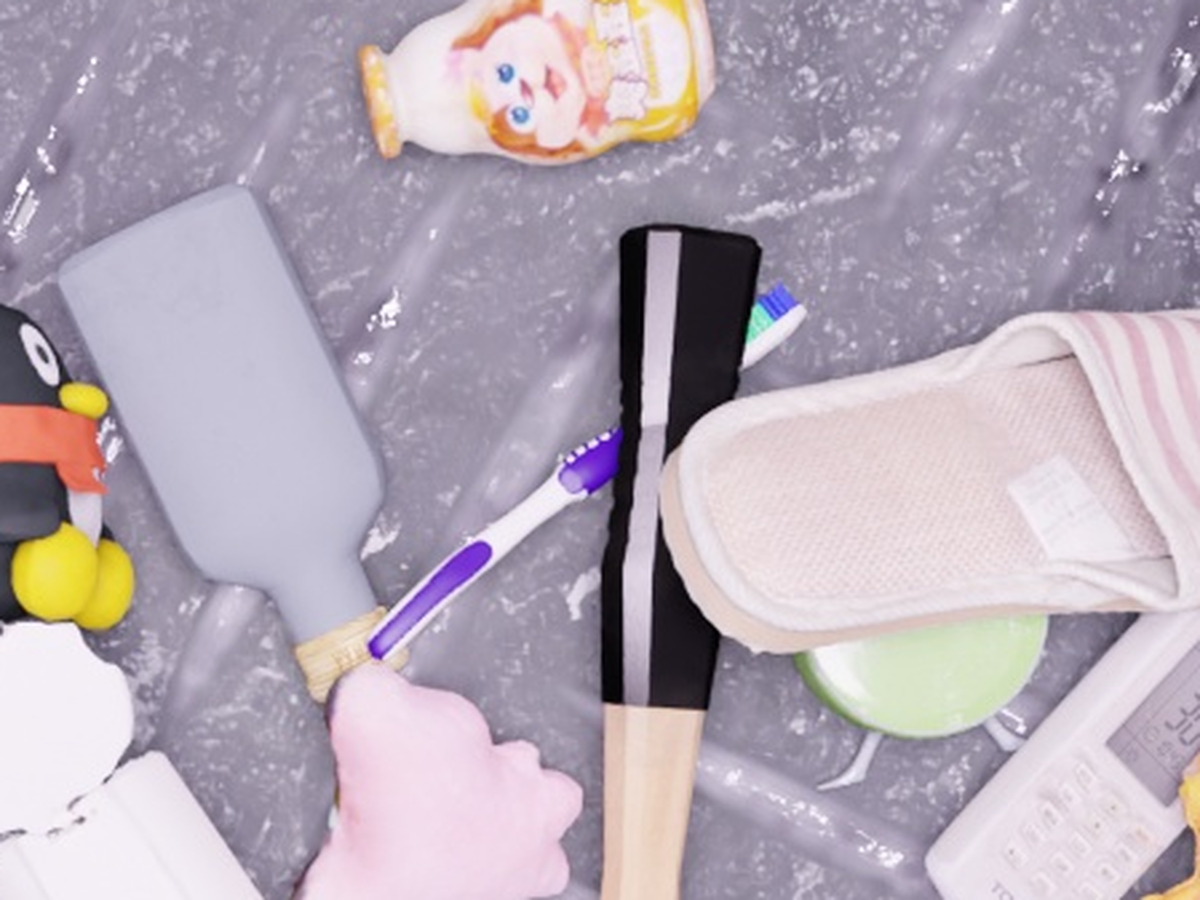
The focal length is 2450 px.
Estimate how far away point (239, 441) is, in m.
0.770
